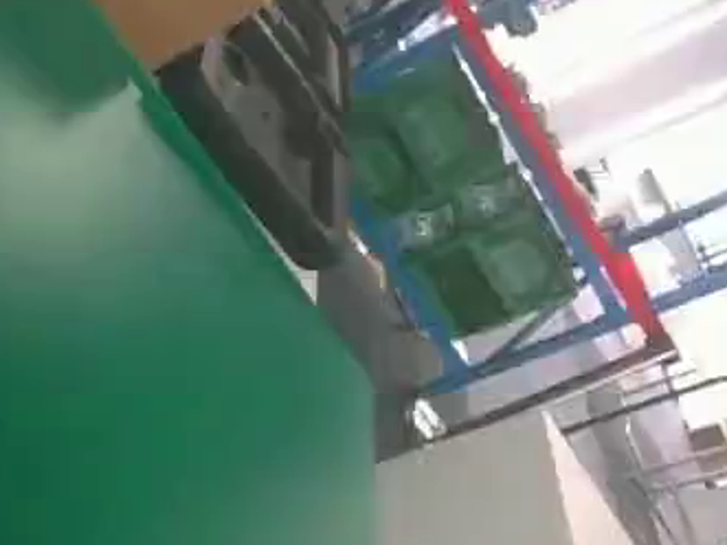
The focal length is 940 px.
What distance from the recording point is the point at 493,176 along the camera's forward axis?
2.652 m

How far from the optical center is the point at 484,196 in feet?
8.723

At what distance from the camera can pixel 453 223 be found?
270.0 centimetres

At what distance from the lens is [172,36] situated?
2.270ft
